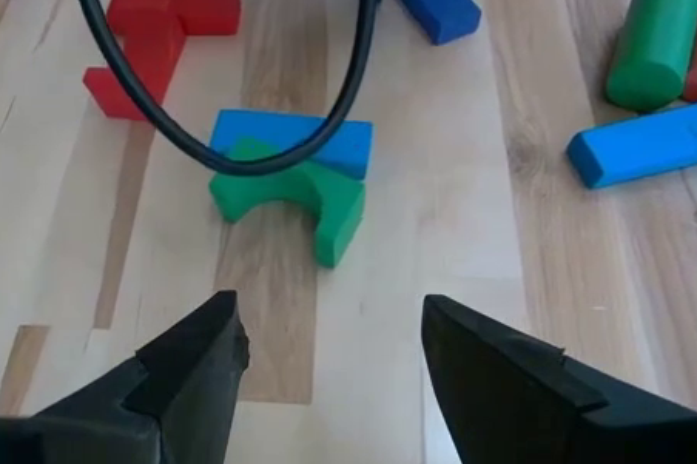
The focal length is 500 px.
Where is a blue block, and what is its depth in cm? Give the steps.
Pixel: (668, 141)
Opposite edges: (661, 113), (674, 169)
Span in pixels = √((674 − 661)² + (169 − 113)²) = 57 px
Actual span ≈ 2.6 cm
Depth = focal length × actual span ÷ span in pixels = 500 × 2.6 ÷ 57 = 22.8 cm
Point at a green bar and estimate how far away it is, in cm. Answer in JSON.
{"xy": [646, 76], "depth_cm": 22.4}
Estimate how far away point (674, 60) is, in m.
0.218
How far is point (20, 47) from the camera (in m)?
0.305
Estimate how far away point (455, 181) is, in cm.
23.4
